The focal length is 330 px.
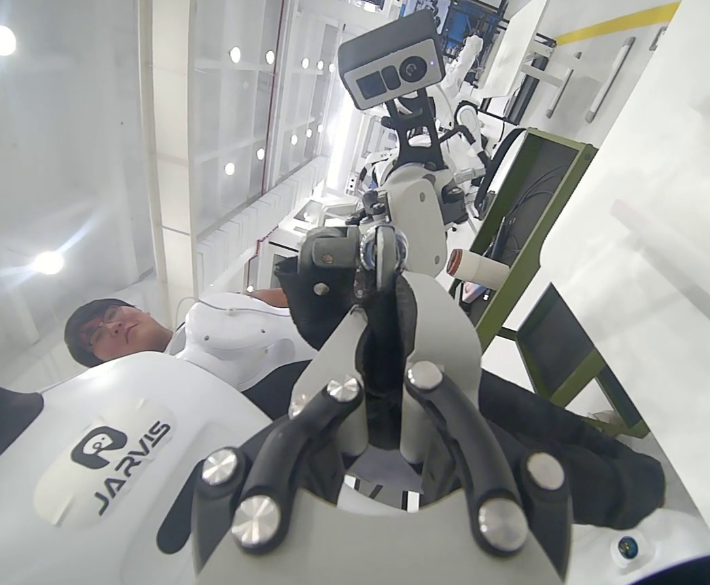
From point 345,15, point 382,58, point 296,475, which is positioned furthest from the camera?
point 345,15

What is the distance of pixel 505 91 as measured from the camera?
1.855m

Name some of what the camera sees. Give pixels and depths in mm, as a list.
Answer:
- white table (699, 196): 283 mm
- black sleeve (386, 347): 117 mm
- grey metal lock (325, 251): 120 mm

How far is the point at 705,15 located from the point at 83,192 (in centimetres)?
514.1

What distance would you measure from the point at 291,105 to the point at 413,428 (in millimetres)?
7600

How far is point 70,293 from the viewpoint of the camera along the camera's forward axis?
4.092 m

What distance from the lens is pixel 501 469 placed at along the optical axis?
61 mm

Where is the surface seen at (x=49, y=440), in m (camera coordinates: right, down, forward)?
(-0.231, 0.112, 0.243)

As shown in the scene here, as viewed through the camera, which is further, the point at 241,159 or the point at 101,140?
the point at 241,159

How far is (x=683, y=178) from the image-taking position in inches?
12.14

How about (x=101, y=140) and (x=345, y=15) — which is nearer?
(x=101, y=140)

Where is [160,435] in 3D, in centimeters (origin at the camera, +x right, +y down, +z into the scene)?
(-15.4, 11.3, 26.0)

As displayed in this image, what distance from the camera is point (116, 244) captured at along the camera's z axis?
454.4cm

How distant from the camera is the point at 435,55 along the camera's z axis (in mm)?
201

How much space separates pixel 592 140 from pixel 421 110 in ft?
6.929

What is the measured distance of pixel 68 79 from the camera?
3380 millimetres

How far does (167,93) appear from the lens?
4.188 metres

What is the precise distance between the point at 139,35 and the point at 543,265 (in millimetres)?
5226
